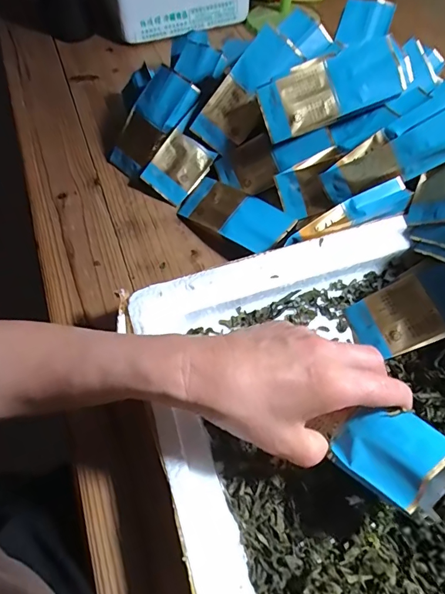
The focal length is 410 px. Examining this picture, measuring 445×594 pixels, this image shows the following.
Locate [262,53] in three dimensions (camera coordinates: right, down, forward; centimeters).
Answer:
(4.1, -25.1, 41.7)

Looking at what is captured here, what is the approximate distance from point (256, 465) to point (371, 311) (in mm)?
160

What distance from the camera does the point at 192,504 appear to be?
26.8 cm

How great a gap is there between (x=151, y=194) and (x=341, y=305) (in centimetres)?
25.6

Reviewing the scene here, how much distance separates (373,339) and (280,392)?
14.4 centimetres

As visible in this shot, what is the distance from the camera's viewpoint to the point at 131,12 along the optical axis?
645 mm

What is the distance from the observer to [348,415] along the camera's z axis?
0.278 m

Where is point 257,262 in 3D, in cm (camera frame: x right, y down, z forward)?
(3.1, -3.1, 36.7)

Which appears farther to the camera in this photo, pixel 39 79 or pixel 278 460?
pixel 39 79

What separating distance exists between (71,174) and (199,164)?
158 mm

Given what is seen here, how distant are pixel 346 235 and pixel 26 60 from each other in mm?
726

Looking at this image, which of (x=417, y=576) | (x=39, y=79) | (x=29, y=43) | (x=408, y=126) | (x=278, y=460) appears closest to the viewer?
(x=417, y=576)

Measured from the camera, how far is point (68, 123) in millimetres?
571

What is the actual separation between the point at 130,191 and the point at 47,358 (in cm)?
28.8

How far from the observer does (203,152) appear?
1.520 ft

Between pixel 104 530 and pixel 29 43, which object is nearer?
pixel 104 530

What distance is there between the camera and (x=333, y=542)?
0.897 ft

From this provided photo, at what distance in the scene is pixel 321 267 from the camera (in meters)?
0.371

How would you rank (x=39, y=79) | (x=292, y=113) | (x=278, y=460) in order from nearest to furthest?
(x=278, y=460) < (x=292, y=113) < (x=39, y=79)

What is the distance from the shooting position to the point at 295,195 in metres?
0.415

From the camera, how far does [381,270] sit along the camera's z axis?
0.392 m

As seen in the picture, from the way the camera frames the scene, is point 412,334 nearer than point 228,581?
No

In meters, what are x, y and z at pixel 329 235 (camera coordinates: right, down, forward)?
(0.099, -0.057, 0.379)
